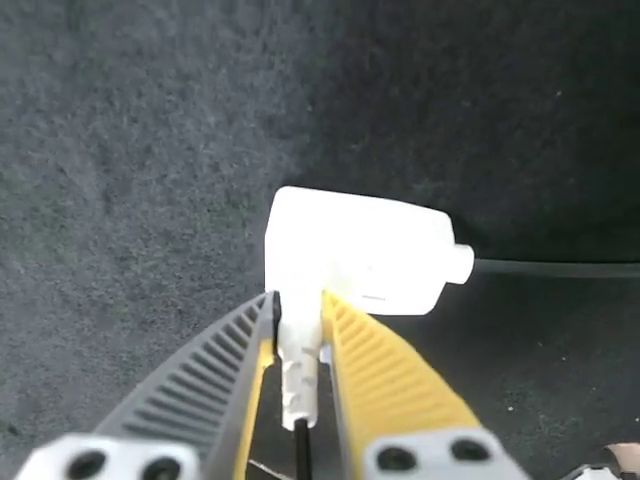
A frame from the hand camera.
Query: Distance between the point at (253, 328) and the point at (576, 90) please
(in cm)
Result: Best guess: 11.3 cm.
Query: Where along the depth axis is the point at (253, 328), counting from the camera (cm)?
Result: 11.3 cm, roughly.
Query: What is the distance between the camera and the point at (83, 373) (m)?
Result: Roughly 0.227 m.
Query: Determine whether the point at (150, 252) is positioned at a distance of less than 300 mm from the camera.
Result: yes
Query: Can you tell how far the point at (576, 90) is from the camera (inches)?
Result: Maybe 5.2 in.
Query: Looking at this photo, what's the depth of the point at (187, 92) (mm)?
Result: Approximately 138 mm.
